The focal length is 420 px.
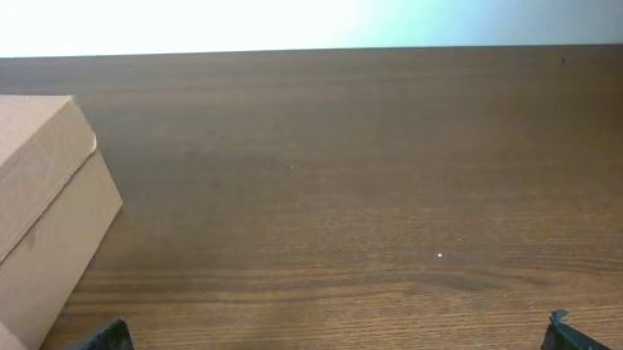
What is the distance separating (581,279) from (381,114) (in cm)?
25.5

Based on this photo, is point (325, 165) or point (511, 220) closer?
point (511, 220)

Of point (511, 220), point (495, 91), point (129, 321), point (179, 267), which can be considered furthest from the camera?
point (495, 91)

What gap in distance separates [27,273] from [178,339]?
3.63 inches

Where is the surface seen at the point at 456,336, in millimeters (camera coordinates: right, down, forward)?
(90, 100, 248)

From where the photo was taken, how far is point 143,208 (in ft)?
1.146

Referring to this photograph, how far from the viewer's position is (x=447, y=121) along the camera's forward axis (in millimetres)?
444

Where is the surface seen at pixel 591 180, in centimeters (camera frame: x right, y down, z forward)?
(25.7, 0.5, 36.2)

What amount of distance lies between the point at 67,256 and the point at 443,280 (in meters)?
0.253

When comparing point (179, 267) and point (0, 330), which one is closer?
point (0, 330)

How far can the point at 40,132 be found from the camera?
256mm

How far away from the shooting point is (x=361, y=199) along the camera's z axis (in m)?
0.350

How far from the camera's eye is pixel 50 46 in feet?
1.952

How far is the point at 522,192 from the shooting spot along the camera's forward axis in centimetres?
35.2

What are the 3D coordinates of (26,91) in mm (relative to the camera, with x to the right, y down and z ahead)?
(-340, -100, 520)

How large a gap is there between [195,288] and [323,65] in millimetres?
367

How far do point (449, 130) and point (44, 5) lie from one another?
0.535 meters

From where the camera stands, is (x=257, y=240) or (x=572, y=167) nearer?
(x=257, y=240)

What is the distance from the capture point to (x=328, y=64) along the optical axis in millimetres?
564

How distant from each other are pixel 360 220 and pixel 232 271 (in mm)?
106

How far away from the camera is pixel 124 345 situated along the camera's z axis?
93 millimetres

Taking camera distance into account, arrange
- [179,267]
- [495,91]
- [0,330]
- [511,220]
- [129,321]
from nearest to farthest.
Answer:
[0,330] < [129,321] < [179,267] < [511,220] < [495,91]

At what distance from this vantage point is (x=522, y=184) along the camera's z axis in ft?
1.181
